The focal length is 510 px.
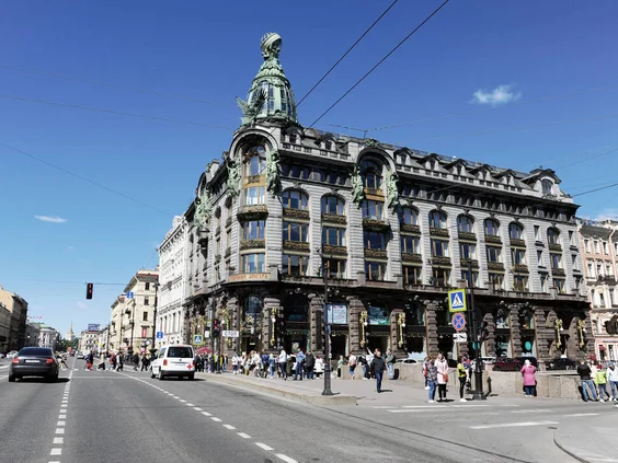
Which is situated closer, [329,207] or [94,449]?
[94,449]

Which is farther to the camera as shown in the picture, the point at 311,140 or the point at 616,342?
the point at 616,342

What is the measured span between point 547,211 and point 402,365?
43.3 metres

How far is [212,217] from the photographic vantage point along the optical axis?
192 feet

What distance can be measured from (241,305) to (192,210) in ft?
88.0

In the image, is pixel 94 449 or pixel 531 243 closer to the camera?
pixel 94 449

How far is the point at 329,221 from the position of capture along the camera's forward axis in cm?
4985

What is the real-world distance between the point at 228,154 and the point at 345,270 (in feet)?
55.3

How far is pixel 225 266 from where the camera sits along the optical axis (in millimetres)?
51036

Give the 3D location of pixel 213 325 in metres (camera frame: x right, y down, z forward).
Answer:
(-7.35, 7.22, 39.27)

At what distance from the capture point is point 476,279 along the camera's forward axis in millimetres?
57883

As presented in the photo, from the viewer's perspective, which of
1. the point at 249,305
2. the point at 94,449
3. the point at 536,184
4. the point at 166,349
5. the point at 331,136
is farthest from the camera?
the point at 536,184

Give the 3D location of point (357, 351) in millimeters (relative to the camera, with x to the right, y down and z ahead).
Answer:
(4468, 11067, 47292)

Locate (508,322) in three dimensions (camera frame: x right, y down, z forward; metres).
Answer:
(22.35, 10.17, 57.85)

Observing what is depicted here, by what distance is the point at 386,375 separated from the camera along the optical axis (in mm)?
32609

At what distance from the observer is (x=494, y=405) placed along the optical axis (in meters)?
19.7

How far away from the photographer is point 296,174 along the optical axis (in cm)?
4942

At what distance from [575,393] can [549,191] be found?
163ft

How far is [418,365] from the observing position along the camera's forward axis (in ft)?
100

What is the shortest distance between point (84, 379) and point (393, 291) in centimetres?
3044

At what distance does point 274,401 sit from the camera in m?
19.4

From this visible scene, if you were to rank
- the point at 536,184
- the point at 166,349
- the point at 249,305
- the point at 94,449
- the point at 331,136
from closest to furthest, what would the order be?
the point at 94,449 < the point at 166,349 < the point at 249,305 < the point at 331,136 < the point at 536,184

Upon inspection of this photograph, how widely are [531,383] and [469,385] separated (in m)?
2.69
